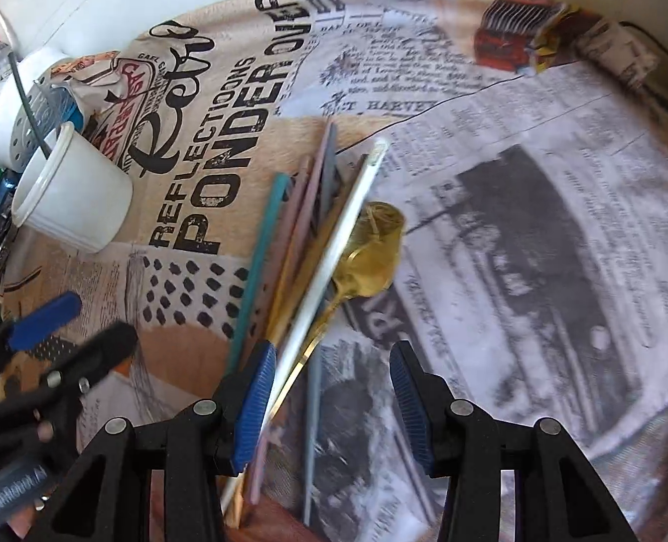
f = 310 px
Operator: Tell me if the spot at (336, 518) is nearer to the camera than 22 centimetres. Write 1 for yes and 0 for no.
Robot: 1
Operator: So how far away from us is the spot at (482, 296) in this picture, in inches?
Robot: Approx. 5.3 inches
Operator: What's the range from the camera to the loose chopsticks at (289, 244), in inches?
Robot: Approx. 6.6 inches
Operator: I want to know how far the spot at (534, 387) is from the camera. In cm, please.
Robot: Approx. 11.7 centimetres
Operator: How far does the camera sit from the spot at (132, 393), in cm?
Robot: Approx. 16.5 centimetres
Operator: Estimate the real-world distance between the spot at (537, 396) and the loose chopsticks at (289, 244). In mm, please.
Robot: Approx. 153 millimetres
